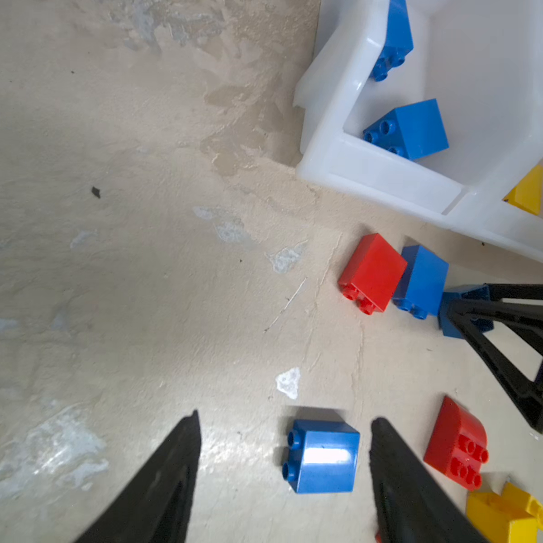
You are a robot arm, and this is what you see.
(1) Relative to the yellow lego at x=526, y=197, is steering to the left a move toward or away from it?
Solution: Away from
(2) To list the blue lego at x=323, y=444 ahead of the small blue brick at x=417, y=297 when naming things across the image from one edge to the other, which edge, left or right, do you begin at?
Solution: Left
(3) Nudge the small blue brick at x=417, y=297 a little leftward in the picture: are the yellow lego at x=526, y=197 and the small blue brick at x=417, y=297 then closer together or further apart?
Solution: Further apart
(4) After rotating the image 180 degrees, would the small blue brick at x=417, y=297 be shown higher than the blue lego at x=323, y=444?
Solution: No
